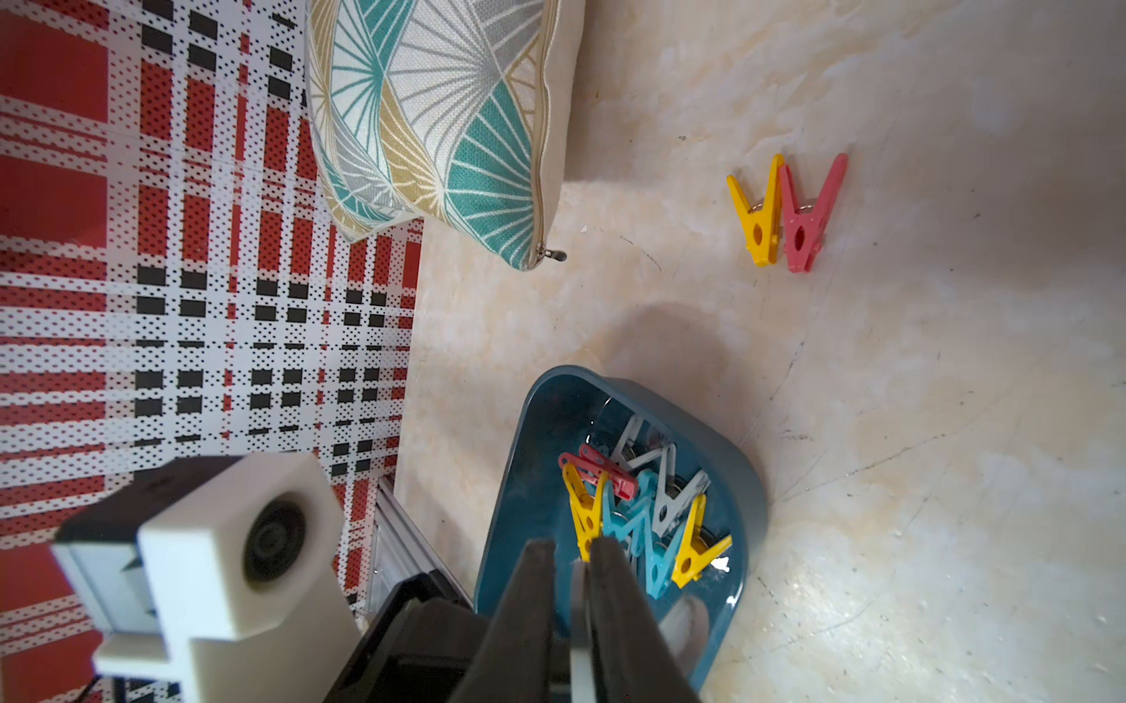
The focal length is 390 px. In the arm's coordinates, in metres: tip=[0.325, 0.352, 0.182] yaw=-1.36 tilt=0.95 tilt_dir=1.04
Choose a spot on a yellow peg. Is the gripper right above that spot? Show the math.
Yellow peg: at (584, 506)
Going straight down, the gripper lands at: (802, 478)
Gap right in the picture ≈ -0.123 m
Gap up in the picture ≈ -0.030 m
Picture right, in the arm's axes = (cos(yaw), sin(yaw)) = (cos(-1.36), sin(-1.36)) = (0.209, -0.978)
Picture up, in the arm's axes = (-sin(yaw), cos(yaw)) = (0.978, 0.209)
Move = gap right * picture right + gap up * picture up = -0.123 * (0.209, -0.978) + (-0.030) * (0.978, 0.209) = (-0.055, 0.114) m
New position = tip + move = (0.325, 0.352) + (-0.055, 0.114) = (0.270, 0.466) m
Distance to move = sqrt((-0.055)^2 + 0.114^2) = 0.127 m
Lined up (within 0.02 m)? 0.127 >= 0.02, so no
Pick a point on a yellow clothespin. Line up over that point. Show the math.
Yellow clothespin: at (760, 223)
Going straight down, the gripper lands at: (802, 478)
Gap right in the picture ≈ -0.008 m
Gap up in the picture ≈ 0.128 m
Picture right, in the arm's axes = (cos(yaw), sin(yaw)) = (cos(-1.36), sin(-1.36)) = (0.209, -0.978)
Picture up, in the arm's axes = (-sin(yaw), cos(yaw)) = (0.978, 0.209)
Move = gap right * picture right + gap up * picture up = -0.008 * (0.209, -0.978) + 0.128 * (0.978, 0.209) = (0.124, 0.035) m
New position = tip + move = (0.325, 0.352) + (0.124, 0.035) = (0.449, 0.387) m
Distance to move = sqrt(0.124^2 + 0.035^2) = 0.129 m
Lined up already (within 0.02 m)? 0.129 >= 0.02, so no
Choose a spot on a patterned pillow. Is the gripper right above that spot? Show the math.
Patterned pillow: at (440, 81)
Going straight down, the gripper lands at: (802, 478)
Gap right in the picture ≈ -0.128 m
Gap up in the picture ≈ 0.202 m
Picture right, in the arm's axes = (cos(yaw), sin(yaw)) = (cos(-1.36), sin(-1.36)) = (0.209, -0.978)
Picture up, in the arm's axes = (-sin(yaw), cos(yaw)) = (0.978, 0.209)
Move = gap right * picture right + gap up * picture up = -0.128 * (0.209, -0.978) + 0.202 * (0.978, 0.209) = (0.171, 0.167) m
New position = tip + move = (0.325, 0.352) + (0.171, 0.167) = (0.496, 0.519) m
Distance to move = sqrt(0.171^2 + 0.167^2) = 0.239 m
Lined up (within 0.02 m)? 0.239 >= 0.02, so no
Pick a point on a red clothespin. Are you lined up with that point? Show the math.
Red clothespin: at (588, 462)
Going straight down, the gripper lands at: (802, 478)
Gap right in the picture ≈ -0.121 m
Gap up in the picture ≈ -0.003 m
Picture right, in the arm's axes = (cos(yaw), sin(yaw)) = (cos(-1.36), sin(-1.36)) = (0.209, -0.978)
Picture up, in the arm's axes = (-sin(yaw), cos(yaw)) = (0.978, 0.209)
Move = gap right * picture right + gap up * picture up = -0.121 * (0.209, -0.978) + (-0.003) * (0.978, 0.209) = (-0.028, 0.118) m
New position = tip + move = (0.325, 0.352) + (-0.028, 0.118) = (0.297, 0.470) m
Distance to move = sqrt((-0.028)^2 + 0.118^2) = 0.121 m
Lined up (within 0.02 m)? 0.121 >= 0.02, so no
